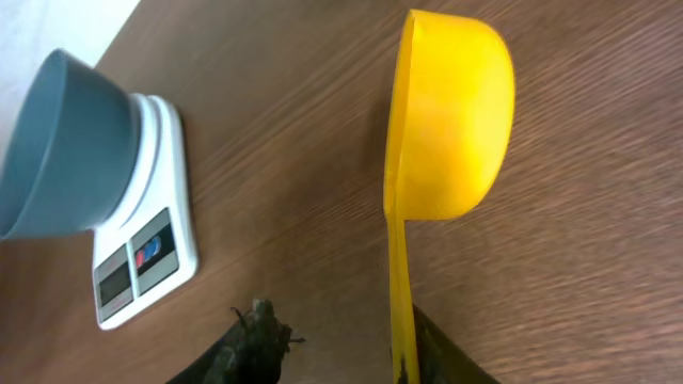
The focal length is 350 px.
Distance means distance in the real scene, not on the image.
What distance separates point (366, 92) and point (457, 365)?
0.587 feet

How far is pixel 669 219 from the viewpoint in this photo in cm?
11.9

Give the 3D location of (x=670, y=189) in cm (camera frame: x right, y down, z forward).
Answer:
(11.6, -0.1, 12.0)

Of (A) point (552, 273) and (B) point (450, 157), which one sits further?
(A) point (552, 273)

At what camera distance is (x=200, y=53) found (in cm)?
36.7

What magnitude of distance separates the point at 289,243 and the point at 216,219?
88 millimetres

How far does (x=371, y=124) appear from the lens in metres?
0.206

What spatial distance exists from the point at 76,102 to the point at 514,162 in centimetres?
29.9

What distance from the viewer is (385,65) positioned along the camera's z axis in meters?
0.210

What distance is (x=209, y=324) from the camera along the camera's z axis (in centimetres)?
25.7

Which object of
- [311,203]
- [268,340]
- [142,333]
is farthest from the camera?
[142,333]

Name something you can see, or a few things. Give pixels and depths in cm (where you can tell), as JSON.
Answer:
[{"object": "yellow scoop", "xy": [443, 127]}, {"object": "bowl", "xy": [59, 149], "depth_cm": 24.6}, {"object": "scale", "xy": [160, 230], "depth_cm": 29.0}]

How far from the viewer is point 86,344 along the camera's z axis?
37.8 centimetres

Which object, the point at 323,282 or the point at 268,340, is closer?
the point at 268,340

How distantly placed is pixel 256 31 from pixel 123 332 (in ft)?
1.025

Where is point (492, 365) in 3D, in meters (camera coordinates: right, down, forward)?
(0.063, 0.072, 0.141)

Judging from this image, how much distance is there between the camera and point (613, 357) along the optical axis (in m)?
0.120

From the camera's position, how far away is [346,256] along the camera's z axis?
19.7 centimetres
